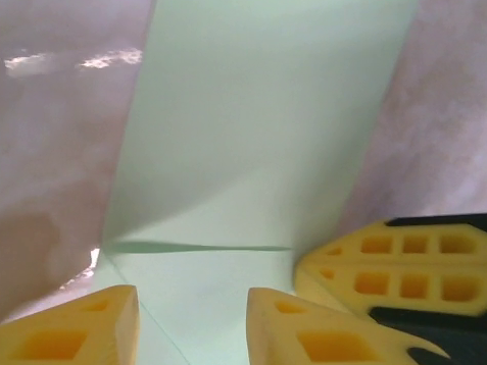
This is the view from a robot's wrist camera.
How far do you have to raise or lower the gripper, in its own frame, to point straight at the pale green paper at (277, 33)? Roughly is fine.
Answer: 0.05m up
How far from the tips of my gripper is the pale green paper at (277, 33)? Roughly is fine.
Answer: ~0.08m
